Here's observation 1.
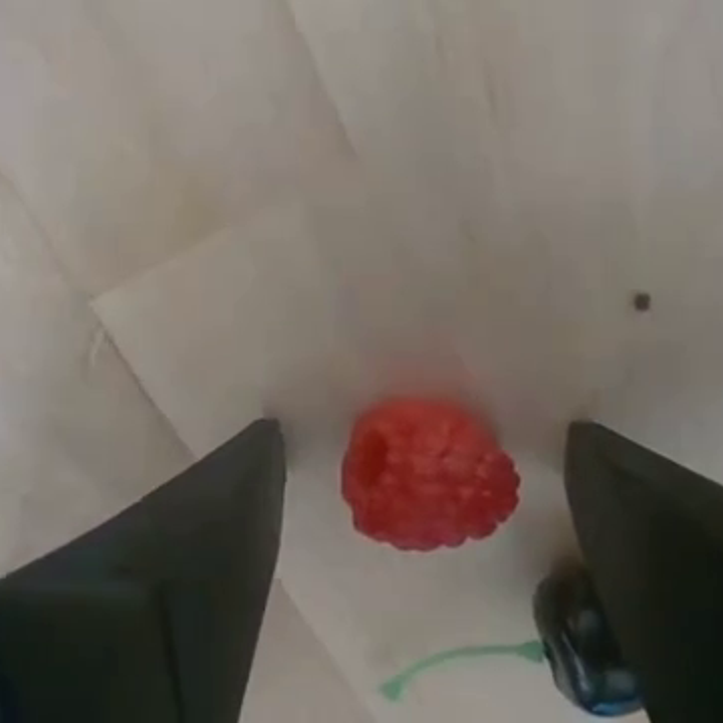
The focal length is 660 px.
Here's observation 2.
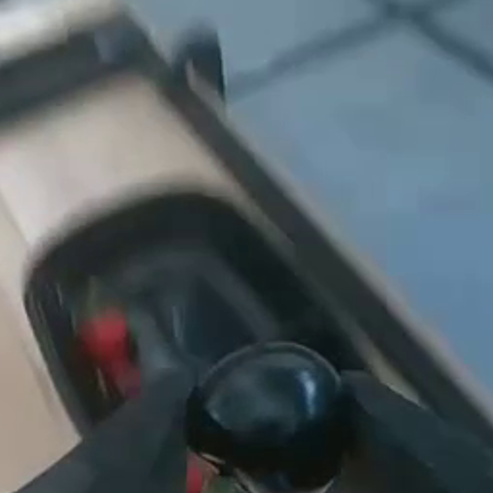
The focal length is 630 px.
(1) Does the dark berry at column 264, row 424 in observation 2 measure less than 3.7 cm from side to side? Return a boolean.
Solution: True
